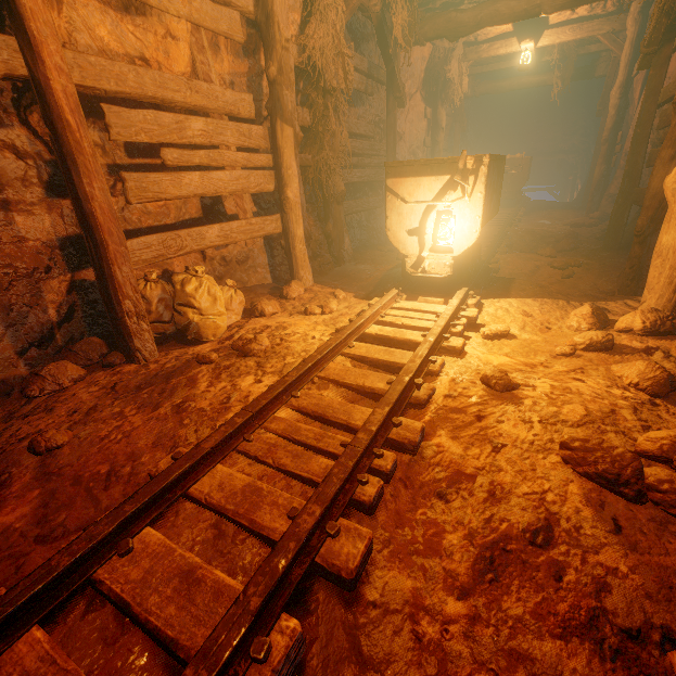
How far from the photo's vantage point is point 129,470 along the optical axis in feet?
6.40

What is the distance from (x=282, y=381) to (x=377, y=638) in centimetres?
147

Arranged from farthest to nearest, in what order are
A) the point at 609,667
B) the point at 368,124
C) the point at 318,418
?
the point at 368,124, the point at 318,418, the point at 609,667

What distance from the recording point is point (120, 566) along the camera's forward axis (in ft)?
4.36

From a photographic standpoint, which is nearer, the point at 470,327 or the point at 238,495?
the point at 238,495

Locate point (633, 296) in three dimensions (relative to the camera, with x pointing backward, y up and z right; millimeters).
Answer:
(-4090, 485, 3469)

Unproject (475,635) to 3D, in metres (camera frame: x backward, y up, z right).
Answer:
(-1.16, -1.00, 0.46)

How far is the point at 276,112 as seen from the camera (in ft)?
13.8

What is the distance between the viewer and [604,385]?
2343 millimetres

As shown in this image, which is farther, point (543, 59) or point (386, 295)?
point (543, 59)

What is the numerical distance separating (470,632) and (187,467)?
1330mm

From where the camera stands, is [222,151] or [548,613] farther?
[222,151]

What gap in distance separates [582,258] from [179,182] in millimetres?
5837

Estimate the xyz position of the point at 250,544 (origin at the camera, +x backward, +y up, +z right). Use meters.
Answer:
(-1.46, -0.87, -0.37)

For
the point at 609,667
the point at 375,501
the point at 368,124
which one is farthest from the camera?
the point at 368,124

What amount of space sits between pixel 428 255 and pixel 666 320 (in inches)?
82.8

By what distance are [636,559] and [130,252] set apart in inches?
150

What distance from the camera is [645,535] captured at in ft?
4.38

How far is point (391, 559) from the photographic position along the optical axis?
4.75 feet

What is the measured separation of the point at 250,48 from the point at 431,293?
3.64 m

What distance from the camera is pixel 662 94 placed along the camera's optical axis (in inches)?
199

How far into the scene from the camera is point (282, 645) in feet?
3.53

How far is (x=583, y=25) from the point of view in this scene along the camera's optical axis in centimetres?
803
